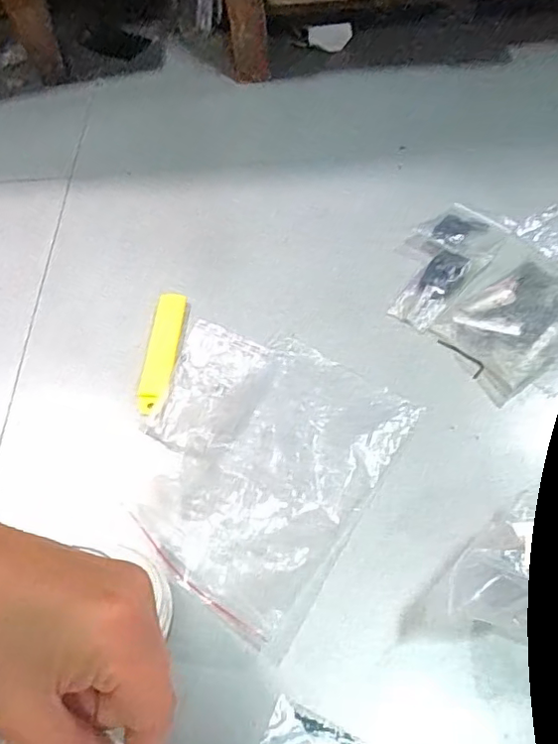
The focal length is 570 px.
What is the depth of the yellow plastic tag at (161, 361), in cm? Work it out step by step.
Edge pixels: (175, 293), (147, 416)
True span ≈ 11.3 cm
Apparent span = √((175 − 147)² + (416 − 293)²) = 126 px
Depth = focal length × true span / apparent span = 570 × 11.3 / 126 = 51.1 cm
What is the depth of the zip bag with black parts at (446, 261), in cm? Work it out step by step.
Edge pixels: (480, 213), (390, 316)
True span ≈ 13.4 cm
Apparent span = √((480 − 390)² + (316 − 213)²) = 137 px
Depth = focal length × true span / apparent span = 570 × 13.4 / 137 = 55.8 cm
